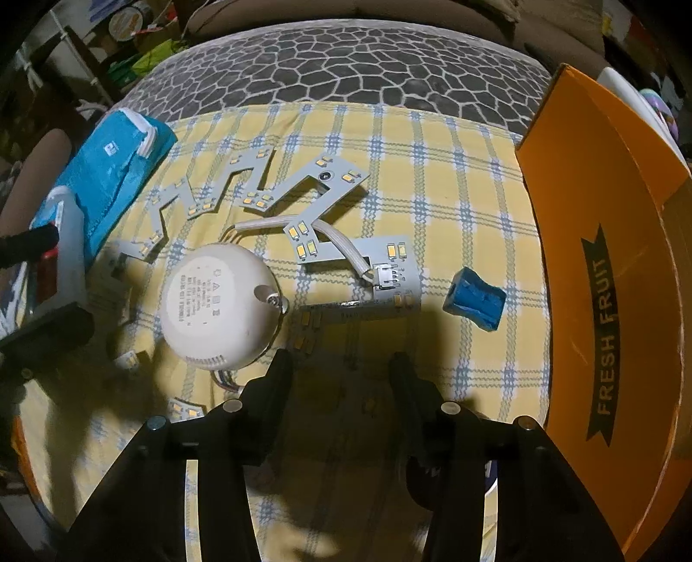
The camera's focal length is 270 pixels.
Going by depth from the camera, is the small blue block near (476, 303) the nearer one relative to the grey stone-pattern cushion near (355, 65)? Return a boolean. True
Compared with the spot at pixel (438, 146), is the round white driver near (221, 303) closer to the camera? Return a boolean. True
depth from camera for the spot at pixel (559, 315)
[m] 0.110 m.
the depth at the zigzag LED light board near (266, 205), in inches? I'd estimate 5.9 in.
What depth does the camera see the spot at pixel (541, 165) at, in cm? That's 12.0 cm.
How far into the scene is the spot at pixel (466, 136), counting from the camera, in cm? Roughly 16.3 cm.
